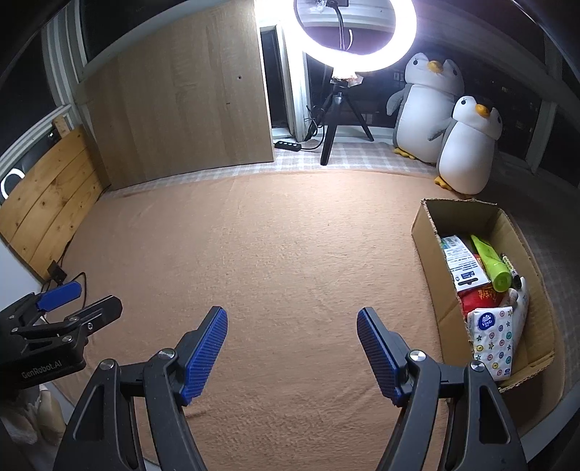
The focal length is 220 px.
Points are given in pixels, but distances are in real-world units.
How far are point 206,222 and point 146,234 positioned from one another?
140 mm

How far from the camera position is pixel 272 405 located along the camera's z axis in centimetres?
19.3

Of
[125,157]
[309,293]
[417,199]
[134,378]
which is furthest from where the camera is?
[125,157]

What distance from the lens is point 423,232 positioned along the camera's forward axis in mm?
262

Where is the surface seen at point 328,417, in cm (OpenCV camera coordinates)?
(3.8, 16.8, 17.9)

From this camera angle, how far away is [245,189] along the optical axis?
421 millimetres

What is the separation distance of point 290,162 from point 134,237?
0.38m

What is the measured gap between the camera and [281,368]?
0.22 metres

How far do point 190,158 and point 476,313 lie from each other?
2.014 feet

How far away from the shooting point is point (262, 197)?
15.66 inches

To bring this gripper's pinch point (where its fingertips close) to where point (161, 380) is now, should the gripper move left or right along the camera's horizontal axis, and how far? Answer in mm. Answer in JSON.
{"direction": "left", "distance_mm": 44}

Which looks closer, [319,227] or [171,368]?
[171,368]

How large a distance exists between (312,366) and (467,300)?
0.19m

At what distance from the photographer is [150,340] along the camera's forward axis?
0.25m

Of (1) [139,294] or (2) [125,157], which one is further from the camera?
(2) [125,157]

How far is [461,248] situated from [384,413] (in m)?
0.23

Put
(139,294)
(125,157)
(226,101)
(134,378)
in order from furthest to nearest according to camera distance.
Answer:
(125,157), (226,101), (139,294), (134,378)

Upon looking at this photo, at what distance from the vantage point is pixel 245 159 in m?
0.48

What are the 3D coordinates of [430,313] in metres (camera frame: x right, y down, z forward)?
(0.172, 0.078, 0.231)

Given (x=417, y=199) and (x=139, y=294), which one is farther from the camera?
(x=417, y=199)

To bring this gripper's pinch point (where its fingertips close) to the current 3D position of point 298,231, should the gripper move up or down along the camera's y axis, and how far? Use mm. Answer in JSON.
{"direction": "up", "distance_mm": 66}

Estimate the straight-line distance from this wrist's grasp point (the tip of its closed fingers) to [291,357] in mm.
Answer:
125

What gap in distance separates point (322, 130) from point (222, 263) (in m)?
0.45

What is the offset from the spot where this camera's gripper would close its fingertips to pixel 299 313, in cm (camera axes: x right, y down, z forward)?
(0.9, 3.7, 12.8)

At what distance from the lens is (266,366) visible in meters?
0.22

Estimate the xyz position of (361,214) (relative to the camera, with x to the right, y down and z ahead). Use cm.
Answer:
(11.2, -5.9, 34.5)

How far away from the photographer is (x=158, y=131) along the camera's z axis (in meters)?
0.43
